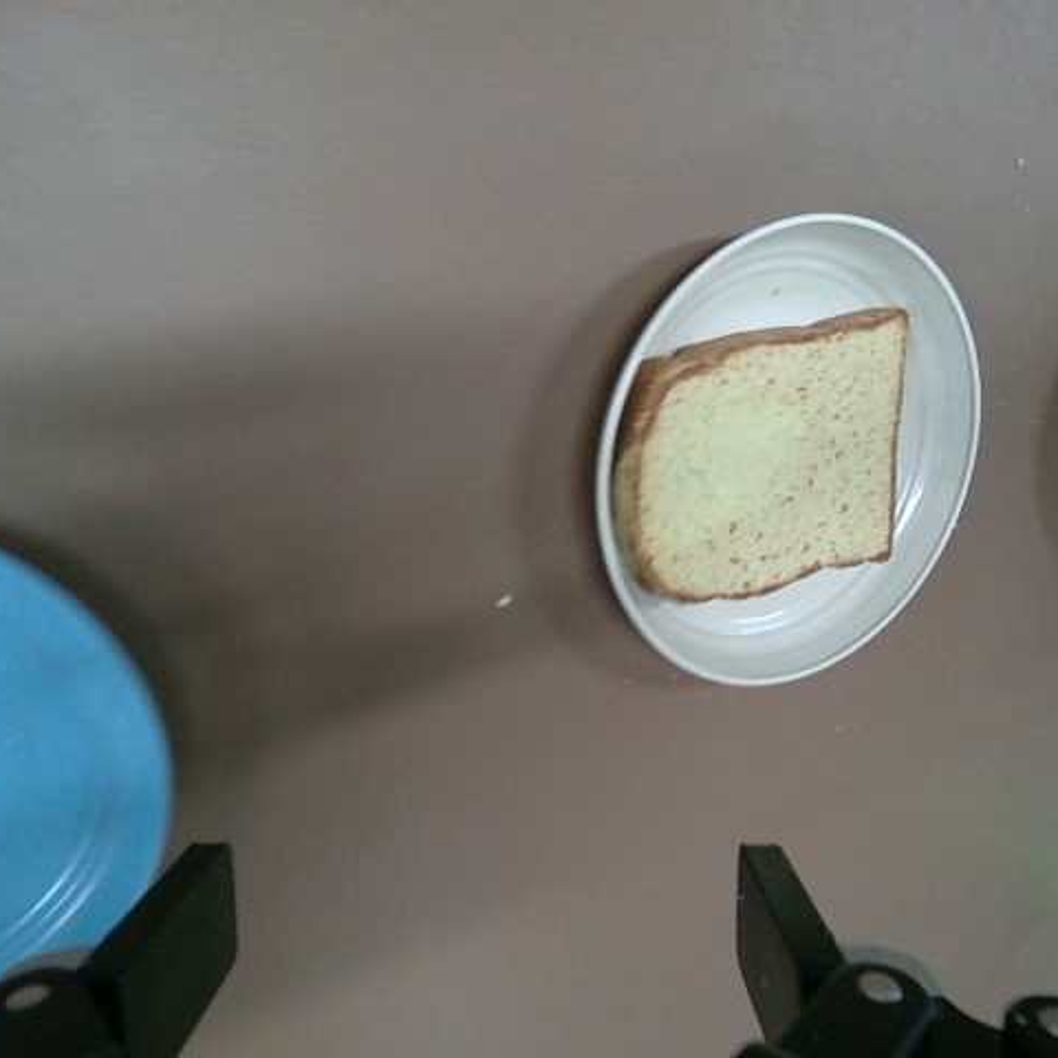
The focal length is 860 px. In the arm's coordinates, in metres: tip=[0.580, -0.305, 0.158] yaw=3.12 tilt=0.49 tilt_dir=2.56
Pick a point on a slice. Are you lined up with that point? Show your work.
Slice: at (759, 439)
Spot straight below the gripper: (322, 571)
Error right in the image ~ 0.188 m
Error up in the image ~ 0.029 m
Image right, in the arm's axes = (cos(yaw), sin(yaw)) = (cos(3.12), sin(3.12)) = (-1.000, 0.022)
Image up, in the arm's axes = (-sin(yaw), cos(yaw)) = (-0.022, -1.000)
Move = error right * image right + error up * image up = 0.188 * (-1.000, 0.022) + 0.029 * (-0.022, -1.000) = (-0.189, -0.025) m
Target = tip + move = (0.580, -0.305) + (-0.189, -0.025) = (0.391, -0.330) m
Distance to move = sqrt((-0.189)**2 + (-0.025)**2) = 0.191 m
Lined up (within 0.02 m)? 0.191 >= 0.02, so no
